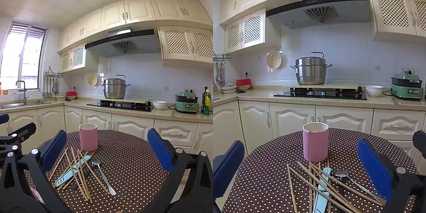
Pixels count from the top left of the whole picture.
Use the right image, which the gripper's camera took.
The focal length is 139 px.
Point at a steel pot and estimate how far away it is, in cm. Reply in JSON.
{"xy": [310, 70], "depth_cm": 118.1}
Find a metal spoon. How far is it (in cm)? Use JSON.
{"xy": [341, 174], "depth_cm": 33.4}
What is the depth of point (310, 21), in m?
1.323
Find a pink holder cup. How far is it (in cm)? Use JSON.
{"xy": [315, 141], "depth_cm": 39.9}
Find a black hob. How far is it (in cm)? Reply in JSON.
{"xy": [321, 93], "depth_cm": 107.0}
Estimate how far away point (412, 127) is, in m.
0.713
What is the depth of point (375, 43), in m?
1.189
